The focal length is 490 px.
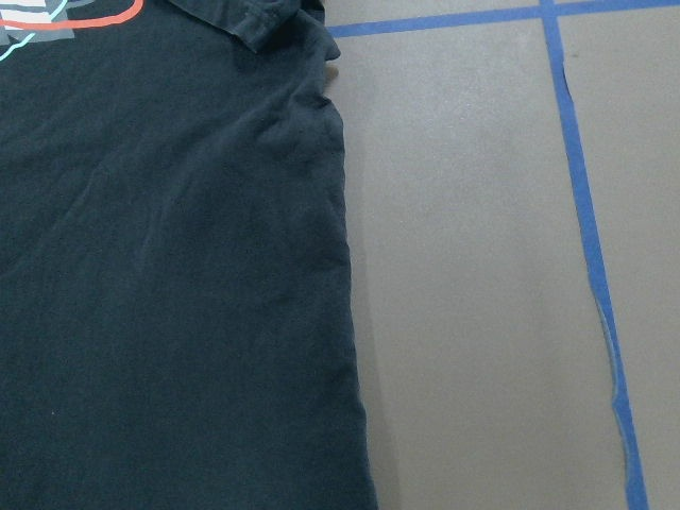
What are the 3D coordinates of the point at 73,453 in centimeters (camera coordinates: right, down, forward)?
(-15.1, 11.2, 27.6)

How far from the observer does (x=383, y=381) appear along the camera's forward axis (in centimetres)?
27.5

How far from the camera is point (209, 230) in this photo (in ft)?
1.014

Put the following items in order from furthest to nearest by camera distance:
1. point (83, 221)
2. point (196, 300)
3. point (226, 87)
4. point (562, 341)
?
point (226, 87) > point (83, 221) > point (196, 300) > point (562, 341)

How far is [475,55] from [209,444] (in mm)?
294

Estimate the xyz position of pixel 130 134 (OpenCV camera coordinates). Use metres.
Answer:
(-0.143, -0.081, 0.333)

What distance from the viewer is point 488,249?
0.953ft

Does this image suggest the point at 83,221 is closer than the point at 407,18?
Yes

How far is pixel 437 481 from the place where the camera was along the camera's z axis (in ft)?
0.842

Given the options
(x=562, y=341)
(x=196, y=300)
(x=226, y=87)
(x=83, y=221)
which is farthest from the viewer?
(x=226, y=87)

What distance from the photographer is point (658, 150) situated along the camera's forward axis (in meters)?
0.298

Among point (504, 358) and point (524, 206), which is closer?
point (504, 358)

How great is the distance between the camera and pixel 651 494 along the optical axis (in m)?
0.245

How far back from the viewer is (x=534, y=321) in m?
0.276

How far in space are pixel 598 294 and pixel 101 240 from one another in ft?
0.990

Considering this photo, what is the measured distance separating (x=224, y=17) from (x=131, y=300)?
0.678 feet

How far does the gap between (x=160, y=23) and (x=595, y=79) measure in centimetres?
30.5

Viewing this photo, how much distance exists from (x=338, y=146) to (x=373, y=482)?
0.649 ft

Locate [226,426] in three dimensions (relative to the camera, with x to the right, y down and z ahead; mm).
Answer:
(-63, 96, 272)

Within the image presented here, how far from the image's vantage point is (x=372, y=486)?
252 millimetres

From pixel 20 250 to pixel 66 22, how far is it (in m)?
0.181

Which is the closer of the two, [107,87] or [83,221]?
[83,221]

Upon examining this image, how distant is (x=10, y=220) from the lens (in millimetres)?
323
